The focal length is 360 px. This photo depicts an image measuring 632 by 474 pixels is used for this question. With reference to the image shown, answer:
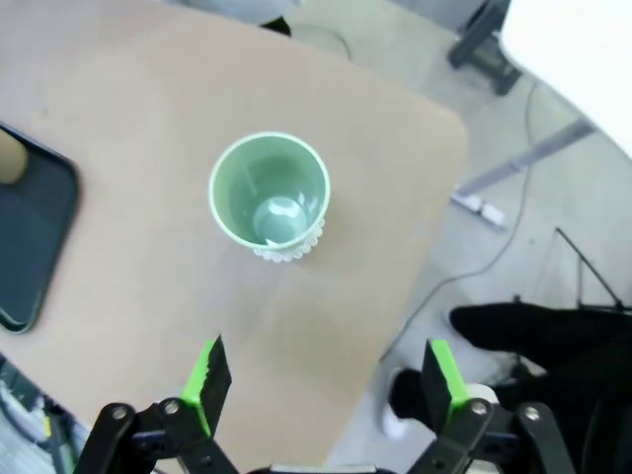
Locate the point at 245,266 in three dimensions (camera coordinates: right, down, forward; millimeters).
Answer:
(-86, 23, 403)

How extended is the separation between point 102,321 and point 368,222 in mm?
353

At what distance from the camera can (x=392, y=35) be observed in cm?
143.0

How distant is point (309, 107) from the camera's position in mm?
426

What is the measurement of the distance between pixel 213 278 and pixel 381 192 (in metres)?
0.22

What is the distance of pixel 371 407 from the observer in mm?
1287

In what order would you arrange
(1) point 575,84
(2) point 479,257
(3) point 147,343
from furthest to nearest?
(2) point 479,257 > (1) point 575,84 > (3) point 147,343

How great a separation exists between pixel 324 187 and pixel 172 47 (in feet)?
1.19

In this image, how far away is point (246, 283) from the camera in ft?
1.32

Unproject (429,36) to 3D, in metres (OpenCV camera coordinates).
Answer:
(0.511, -0.992, 1.443)

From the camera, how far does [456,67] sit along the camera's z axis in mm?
1415

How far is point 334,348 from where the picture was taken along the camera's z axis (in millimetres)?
401

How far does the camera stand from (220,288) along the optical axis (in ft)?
1.31

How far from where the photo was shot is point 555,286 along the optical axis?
1.38 metres

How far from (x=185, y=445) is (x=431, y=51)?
1.74m

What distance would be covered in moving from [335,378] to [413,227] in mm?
201

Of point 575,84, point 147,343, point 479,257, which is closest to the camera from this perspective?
point 147,343

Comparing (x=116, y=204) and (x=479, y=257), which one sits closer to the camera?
(x=116, y=204)

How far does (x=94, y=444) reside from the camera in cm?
6.9

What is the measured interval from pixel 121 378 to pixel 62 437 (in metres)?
0.29

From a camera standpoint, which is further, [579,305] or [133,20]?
[579,305]

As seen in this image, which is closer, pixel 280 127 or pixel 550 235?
pixel 280 127

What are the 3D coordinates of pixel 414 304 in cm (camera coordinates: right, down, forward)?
(36.2, 22.8, 134.8)
